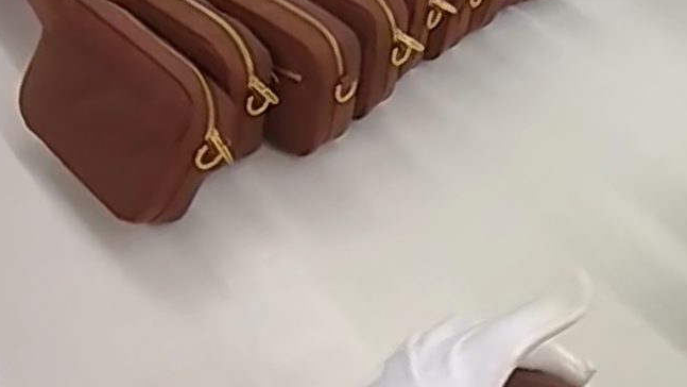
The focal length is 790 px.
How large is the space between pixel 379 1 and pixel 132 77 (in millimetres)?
244

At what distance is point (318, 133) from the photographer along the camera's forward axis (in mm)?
691

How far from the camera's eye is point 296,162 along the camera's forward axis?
2.341ft

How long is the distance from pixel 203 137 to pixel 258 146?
122 mm

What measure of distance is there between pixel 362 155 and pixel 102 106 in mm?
239

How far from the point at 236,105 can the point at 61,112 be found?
0.141m

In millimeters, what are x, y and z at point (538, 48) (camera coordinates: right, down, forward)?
(216, -160, 889)

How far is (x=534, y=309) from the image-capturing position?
0.351 m

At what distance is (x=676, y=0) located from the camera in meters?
1.018

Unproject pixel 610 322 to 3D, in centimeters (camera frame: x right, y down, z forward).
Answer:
(21.3, 10.3, 65.0)

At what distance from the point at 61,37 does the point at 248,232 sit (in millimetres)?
227

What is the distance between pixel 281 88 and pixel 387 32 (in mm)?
104

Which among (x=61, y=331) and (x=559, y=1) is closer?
(x=61, y=331)

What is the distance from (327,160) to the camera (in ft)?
2.353

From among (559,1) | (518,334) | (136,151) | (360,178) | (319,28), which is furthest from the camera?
(559,1)

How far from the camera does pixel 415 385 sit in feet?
1.144

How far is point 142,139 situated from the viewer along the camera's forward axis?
0.578 meters

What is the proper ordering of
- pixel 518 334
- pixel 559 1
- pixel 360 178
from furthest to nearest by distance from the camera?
1. pixel 559 1
2. pixel 360 178
3. pixel 518 334

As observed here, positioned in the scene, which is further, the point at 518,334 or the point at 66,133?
the point at 66,133

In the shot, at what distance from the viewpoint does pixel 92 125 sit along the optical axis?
60.9cm

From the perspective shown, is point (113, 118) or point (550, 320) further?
point (113, 118)

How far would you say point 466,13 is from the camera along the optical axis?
2.639ft

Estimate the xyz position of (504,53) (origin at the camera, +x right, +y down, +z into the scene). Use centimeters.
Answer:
(17.4, -15.1, 86.5)
